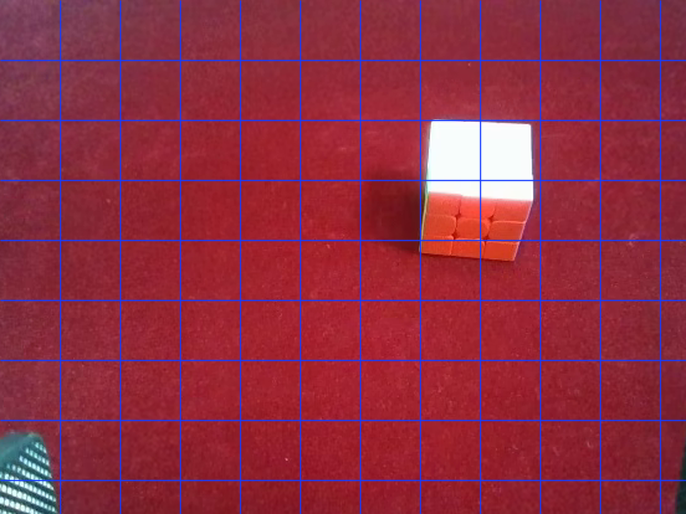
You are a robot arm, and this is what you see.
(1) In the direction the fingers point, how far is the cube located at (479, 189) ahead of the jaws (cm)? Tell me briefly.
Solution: Approx. 28.9 centimetres.
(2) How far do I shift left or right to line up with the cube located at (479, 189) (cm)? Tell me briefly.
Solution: Best guess: 7.0 centimetres right.
